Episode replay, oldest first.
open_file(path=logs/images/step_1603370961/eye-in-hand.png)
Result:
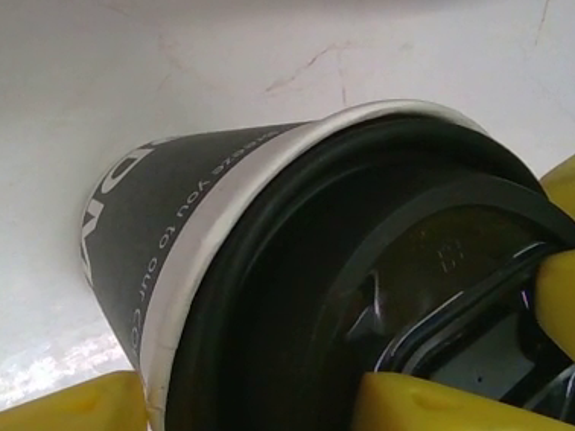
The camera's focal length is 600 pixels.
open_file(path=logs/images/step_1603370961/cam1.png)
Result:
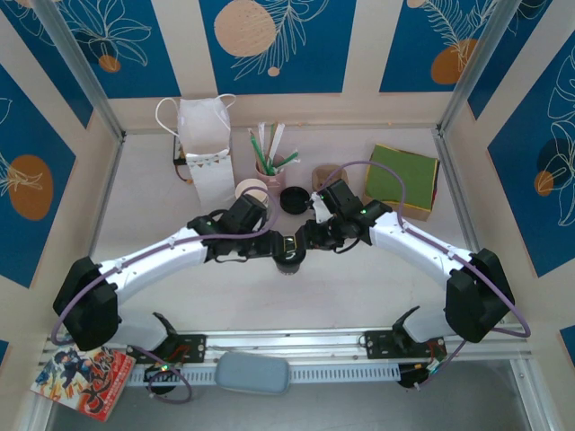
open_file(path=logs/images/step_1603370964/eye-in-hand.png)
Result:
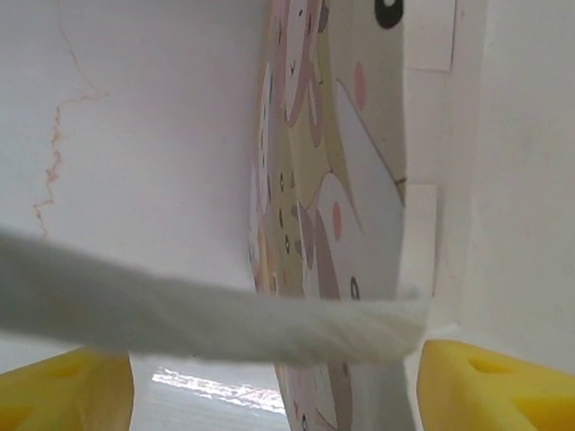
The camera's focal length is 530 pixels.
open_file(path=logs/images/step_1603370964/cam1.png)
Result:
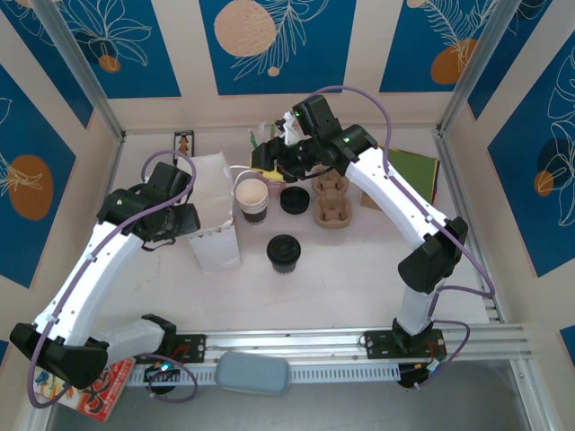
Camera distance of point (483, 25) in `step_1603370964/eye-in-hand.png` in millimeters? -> 322 mm.
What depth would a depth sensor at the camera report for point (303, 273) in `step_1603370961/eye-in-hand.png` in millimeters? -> 91 mm.
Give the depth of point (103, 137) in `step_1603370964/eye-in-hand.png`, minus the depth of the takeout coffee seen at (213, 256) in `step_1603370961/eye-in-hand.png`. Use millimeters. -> 212 mm.
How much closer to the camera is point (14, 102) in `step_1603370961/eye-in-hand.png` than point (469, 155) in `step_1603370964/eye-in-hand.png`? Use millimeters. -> 156 mm.
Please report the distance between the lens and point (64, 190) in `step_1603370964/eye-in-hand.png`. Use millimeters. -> 305 mm.
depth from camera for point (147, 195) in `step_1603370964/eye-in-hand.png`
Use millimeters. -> 310 mm.
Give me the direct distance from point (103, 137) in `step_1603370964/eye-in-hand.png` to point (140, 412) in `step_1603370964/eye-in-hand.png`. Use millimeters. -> 166 mm.
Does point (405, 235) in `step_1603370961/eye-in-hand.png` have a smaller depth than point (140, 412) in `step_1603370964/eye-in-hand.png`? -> Yes.
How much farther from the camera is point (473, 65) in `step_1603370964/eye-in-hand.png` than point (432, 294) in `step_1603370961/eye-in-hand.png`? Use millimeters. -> 224 mm.
